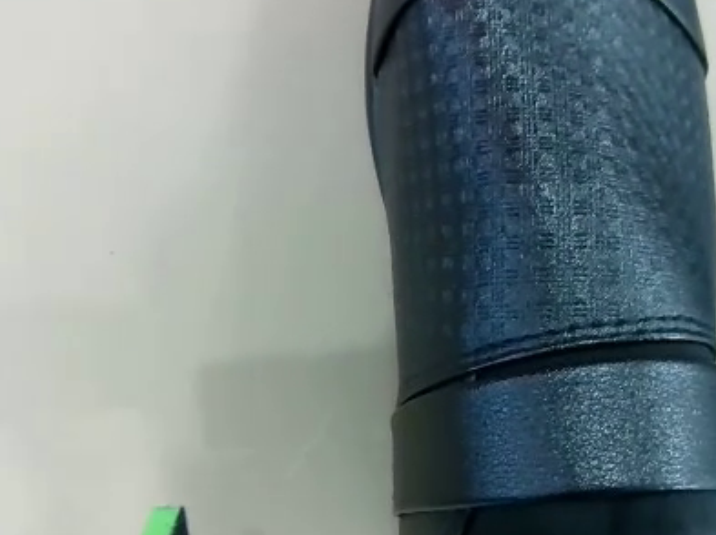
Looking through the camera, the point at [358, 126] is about seventeen centimetres away.
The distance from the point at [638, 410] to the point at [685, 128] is six centimetres.
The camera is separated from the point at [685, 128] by twelve centimetres.
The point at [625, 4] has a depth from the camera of twelve centimetres.
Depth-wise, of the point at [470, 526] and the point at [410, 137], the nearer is the point at [470, 526].
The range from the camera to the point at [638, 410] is ten centimetres.
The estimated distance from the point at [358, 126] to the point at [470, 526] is eleven centimetres.
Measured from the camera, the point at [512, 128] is twelve centimetres away.
